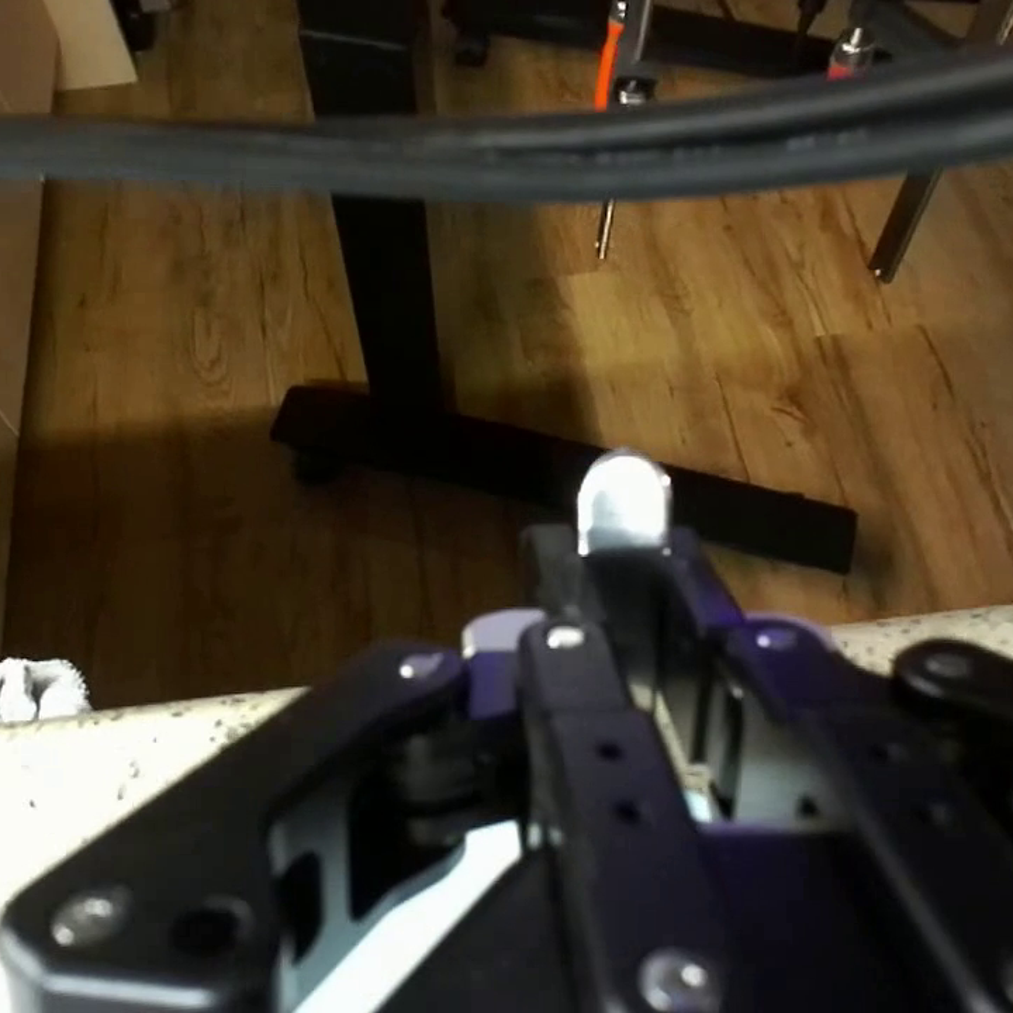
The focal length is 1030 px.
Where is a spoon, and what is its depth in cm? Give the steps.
Location: (623, 502)
Opposite edges: (624, 450), (624, 549)
Apparent size = 549 - 450 = 99 px
Actual size ≈ 1.7 cm
Depth = focal length * actual size / apparent size = 1030 * 1.7 / 99 = 17.7 cm
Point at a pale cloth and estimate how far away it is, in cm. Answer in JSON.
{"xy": [18, 694], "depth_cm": 34.6}
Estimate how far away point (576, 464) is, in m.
1.149
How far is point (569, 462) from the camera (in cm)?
115.1
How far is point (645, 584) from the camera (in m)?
0.160
